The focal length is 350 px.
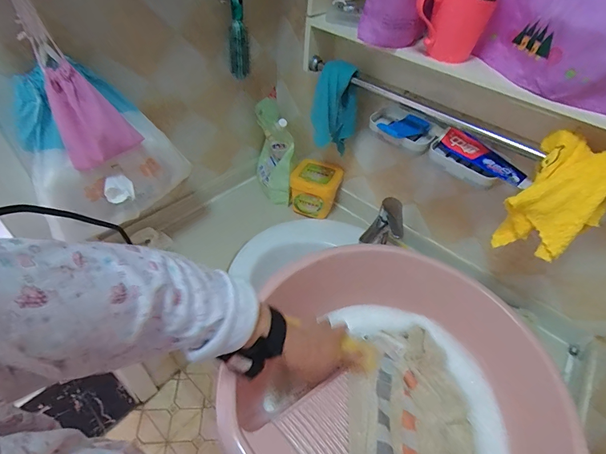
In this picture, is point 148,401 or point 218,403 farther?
point 148,401

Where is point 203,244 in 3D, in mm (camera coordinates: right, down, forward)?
(-269, 49, 939)

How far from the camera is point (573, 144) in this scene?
482 mm

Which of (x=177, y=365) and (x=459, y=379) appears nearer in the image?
(x=459, y=379)

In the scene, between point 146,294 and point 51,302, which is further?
point 146,294

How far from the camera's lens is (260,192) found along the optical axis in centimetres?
101.6

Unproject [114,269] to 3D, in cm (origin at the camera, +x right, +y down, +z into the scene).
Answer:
(-15.0, 3.4, 27.8)

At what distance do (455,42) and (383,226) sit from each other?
1.225 feet

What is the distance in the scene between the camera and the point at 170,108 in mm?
733

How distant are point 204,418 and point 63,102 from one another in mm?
1132

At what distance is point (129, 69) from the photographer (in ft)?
2.08

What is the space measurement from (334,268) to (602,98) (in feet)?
1.43

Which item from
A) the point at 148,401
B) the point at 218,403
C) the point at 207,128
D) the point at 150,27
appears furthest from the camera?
the point at 148,401

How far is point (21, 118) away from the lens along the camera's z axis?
518 millimetres

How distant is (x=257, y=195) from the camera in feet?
3.33

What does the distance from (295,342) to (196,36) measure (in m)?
0.66

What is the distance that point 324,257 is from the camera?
0.60 meters

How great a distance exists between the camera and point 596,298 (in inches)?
25.98

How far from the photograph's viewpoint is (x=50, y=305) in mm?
225

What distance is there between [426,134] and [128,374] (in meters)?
1.29

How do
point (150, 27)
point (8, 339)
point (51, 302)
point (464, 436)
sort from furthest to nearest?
point (150, 27) > point (464, 436) > point (51, 302) > point (8, 339)

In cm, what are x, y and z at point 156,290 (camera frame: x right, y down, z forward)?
(-12.7, 5.5, 30.1)

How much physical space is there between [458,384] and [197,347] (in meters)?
0.46
